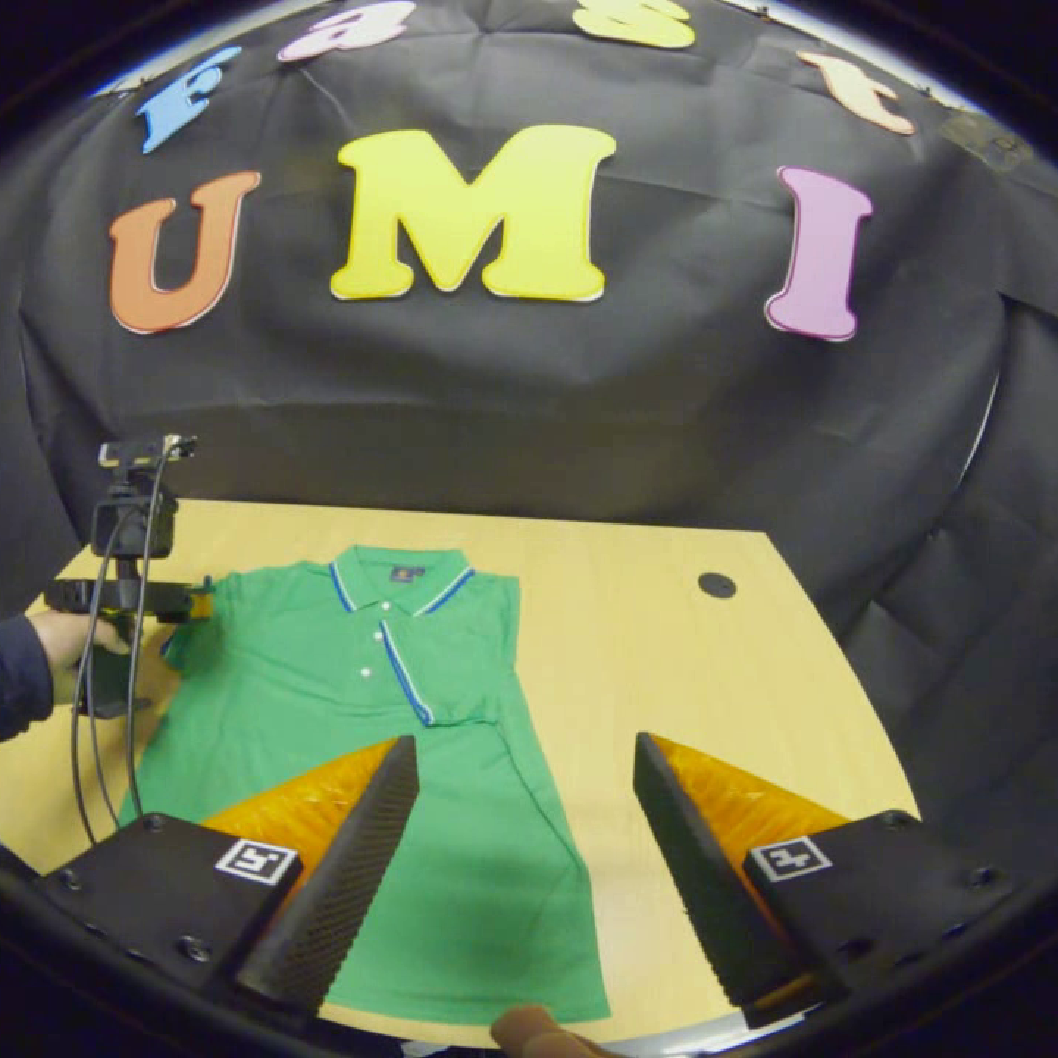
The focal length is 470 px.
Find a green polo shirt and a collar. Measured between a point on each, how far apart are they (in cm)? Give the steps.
Green polo shirt: at (351, 651), depth ≈ 45.7 cm
Collar: at (365, 563), depth ≈ 58.8 cm
Gap across the image ≈ 10.1 cm
Depth gap = 58.8 − 45.7 = 13.1 cm
Distance = √(gap across the image² + depth gap²) = √(10.1² + 13.1²) = 16.5 cm
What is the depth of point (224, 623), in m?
0.47
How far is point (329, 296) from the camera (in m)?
0.51
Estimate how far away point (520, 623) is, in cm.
52.1
